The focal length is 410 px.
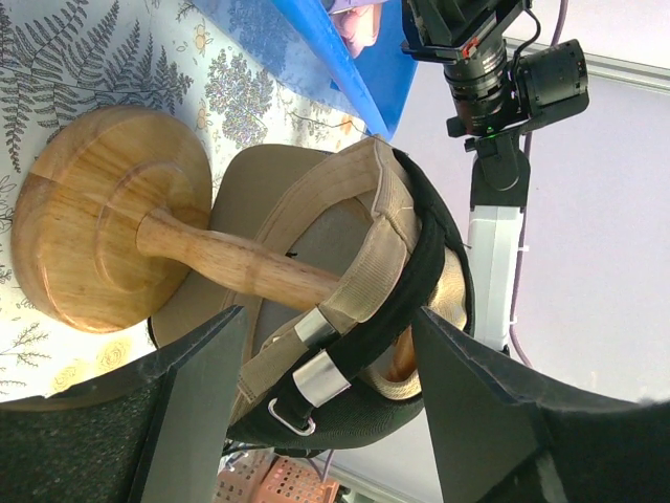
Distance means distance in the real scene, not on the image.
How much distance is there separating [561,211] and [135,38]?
2.726 ft

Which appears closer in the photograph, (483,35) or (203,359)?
(203,359)

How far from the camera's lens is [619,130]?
794 millimetres

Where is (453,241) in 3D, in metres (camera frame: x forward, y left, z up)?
(0.197, -0.056, 0.008)

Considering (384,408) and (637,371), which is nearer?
(384,408)

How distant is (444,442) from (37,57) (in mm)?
244

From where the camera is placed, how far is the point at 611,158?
31.60 inches

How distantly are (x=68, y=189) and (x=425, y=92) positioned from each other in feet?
2.664

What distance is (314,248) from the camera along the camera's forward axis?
24.8 centimetres

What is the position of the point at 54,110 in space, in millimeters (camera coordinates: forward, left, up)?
(212, 149, 78)

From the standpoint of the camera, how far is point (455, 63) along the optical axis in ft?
1.141

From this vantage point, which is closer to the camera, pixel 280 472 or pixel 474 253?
pixel 474 253

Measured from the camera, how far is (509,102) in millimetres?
417

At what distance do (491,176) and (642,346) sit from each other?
0.655m

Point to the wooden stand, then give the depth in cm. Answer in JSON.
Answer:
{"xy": [106, 215], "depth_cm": 23.5}

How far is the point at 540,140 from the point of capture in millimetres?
833

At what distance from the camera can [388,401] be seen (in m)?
0.185

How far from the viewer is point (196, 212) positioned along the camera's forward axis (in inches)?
12.56

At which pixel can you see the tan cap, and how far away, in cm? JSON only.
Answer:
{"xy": [356, 224], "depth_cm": 23.2}
